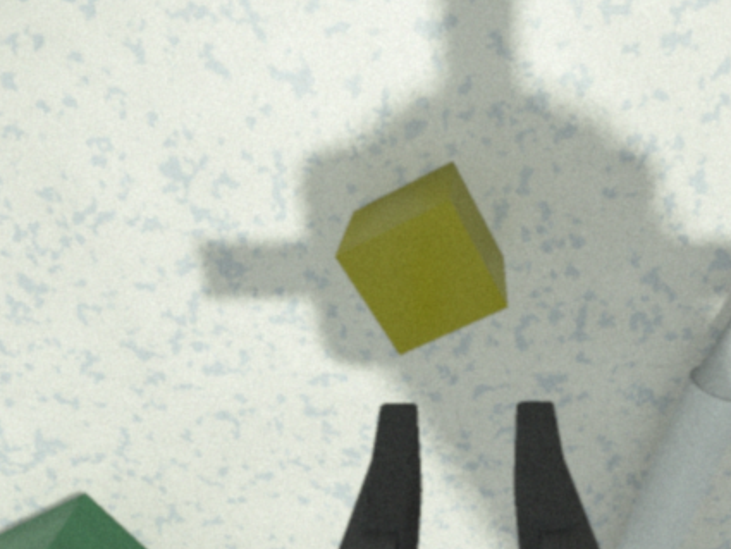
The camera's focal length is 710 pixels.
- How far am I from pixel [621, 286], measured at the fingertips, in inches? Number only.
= 2.4
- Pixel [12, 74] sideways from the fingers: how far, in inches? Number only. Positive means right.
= -3.3
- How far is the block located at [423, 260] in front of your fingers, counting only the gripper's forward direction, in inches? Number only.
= 1.1
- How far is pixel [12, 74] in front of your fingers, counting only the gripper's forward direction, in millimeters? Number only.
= 52
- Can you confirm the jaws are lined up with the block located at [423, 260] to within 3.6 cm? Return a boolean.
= True
